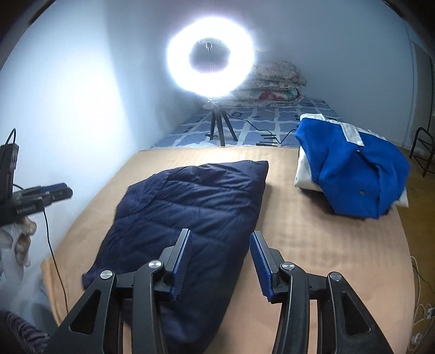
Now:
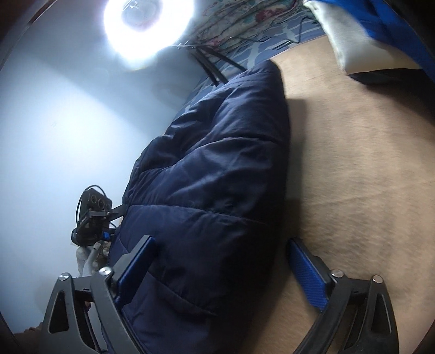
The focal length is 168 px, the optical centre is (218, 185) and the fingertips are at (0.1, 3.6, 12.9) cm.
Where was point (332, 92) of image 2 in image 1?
[285, 188]
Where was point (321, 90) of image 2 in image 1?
[280, 184]
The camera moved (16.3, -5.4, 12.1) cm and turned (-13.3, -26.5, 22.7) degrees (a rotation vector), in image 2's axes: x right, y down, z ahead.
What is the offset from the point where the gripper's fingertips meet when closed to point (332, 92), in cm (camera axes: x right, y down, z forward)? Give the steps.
Match in image 1: (285, 188)
Lens distortion: too large to triangulate
Depth ≈ 14.4 cm
Right of the camera ≈ 13.8 cm
Down from the camera ≈ -11.1 cm
From the fingertips = (right, down, depth) − fingertips = (13.8, -11.1, 14.4) − (0.1, 3.6, 12.9) = (13.7, -14.7, 1.5) cm
Would closing now pinch that exact spot? no
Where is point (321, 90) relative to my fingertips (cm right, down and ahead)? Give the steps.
Match in image 1: (280, 184)
Lens distortion: too large to triangulate
Depth ≈ 16.1 cm
Right of the camera ≈ 13.3 cm
Down from the camera ≈ -12.2 cm
From the fingertips = (right, down, depth) − fingertips = (13.3, -12.2, 16.1) − (0.1, 3.6, 12.9) = (13.2, -15.8, 3.2) cm
Would closing now pinch that exact spot? no
